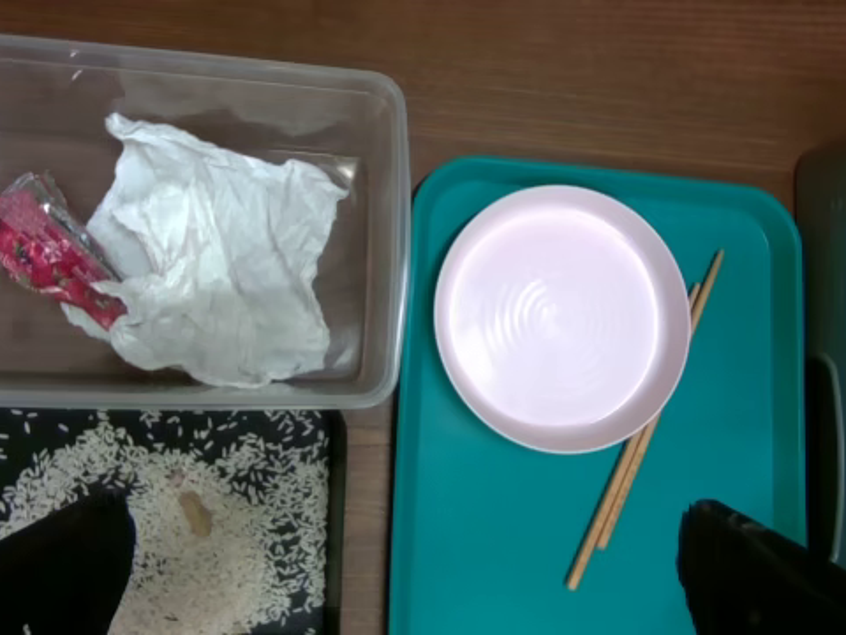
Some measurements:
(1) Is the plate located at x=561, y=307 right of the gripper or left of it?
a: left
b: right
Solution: b
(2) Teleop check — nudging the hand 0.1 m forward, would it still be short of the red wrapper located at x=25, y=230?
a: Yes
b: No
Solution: a
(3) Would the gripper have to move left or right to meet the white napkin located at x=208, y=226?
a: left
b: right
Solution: a
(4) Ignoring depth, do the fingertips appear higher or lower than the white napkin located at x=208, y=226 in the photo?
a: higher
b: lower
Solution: b
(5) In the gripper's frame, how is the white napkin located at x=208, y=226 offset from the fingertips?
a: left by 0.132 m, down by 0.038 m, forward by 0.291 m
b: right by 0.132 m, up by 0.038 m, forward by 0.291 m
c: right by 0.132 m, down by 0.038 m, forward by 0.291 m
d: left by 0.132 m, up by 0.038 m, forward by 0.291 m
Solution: a
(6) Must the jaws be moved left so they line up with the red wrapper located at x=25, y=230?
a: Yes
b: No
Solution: a
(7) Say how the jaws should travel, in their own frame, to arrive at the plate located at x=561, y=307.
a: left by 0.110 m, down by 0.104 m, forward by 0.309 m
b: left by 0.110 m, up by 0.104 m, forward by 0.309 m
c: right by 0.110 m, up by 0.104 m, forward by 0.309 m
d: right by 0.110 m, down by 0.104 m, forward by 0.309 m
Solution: d
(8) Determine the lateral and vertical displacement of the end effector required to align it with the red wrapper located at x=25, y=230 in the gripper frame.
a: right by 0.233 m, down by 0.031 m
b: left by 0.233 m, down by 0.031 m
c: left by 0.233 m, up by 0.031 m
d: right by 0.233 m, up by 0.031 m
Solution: b
